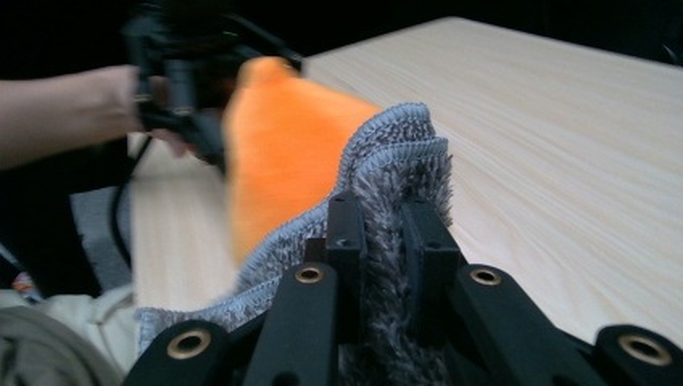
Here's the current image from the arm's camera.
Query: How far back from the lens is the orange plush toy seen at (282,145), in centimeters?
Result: About 17.0 centimeters.
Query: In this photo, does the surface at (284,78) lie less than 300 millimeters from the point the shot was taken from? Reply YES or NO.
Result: YES.
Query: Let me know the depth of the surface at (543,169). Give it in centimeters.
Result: About 29.4 centimeters.
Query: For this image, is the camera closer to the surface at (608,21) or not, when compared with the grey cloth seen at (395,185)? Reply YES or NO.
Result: NO.
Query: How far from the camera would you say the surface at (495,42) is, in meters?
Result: About 0.541 meters.
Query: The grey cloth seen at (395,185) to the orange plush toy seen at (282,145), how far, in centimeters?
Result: About 8.5 centimeters.
